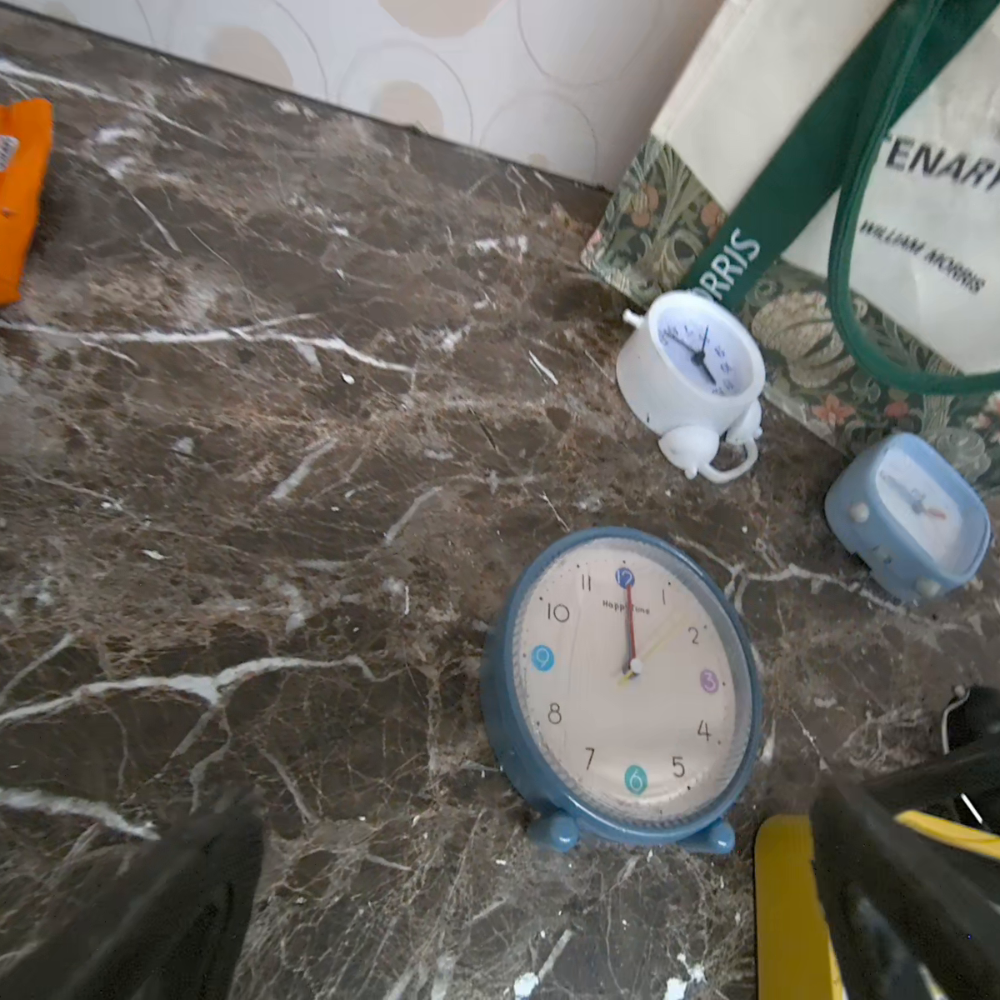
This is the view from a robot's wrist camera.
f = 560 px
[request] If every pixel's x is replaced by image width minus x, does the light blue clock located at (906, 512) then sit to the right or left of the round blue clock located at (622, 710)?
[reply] left
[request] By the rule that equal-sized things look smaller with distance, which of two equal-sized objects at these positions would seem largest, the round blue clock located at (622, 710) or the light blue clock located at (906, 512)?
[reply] the round blue clock
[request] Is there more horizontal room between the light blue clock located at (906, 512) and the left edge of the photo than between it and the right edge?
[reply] yes
